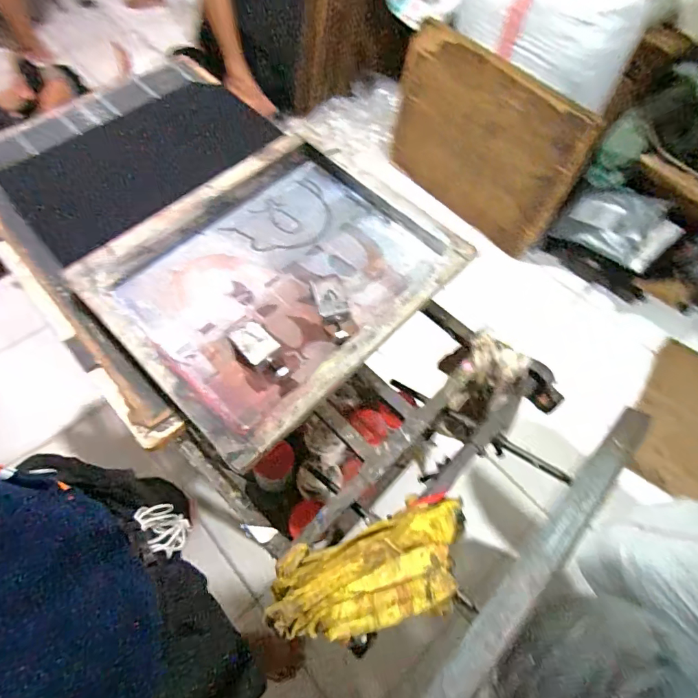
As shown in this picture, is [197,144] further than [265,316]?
Yes

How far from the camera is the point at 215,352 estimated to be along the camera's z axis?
29.35 inches

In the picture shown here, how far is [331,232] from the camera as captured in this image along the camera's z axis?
0.885 metres

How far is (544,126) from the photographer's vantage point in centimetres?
143.9

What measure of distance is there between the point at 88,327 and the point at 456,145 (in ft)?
4.986

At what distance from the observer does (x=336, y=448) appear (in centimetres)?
113.9

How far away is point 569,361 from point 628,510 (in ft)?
2.573

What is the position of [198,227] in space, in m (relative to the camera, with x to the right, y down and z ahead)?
(-0.293, -0.238, 0.857)

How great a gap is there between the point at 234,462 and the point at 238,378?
5.95 inches

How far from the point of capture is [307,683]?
1.169 m

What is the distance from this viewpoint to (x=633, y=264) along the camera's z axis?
1.654m

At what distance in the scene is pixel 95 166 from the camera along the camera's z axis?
102.6 centimetres

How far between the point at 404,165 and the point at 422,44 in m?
0.462

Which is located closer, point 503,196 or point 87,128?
point 87,128

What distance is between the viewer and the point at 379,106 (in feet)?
7.130

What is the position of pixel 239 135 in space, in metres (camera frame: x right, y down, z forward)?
(-0.284, -0.553, 1.137)

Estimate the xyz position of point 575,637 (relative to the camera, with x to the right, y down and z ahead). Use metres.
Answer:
(0.479, 0.610, 0.928)

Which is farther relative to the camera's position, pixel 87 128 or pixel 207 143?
pixel 207 143

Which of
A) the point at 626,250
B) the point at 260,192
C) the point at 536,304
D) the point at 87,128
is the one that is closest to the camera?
the point at 260,192

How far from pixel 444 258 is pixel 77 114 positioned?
909 mm

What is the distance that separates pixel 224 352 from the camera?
74.2 centimetres

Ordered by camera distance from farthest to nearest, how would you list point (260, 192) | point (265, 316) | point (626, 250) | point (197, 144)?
point (626, 250) > point (197, 144) > point (260, 192) > point (265, 316)

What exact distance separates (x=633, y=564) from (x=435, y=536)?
785 millimetres
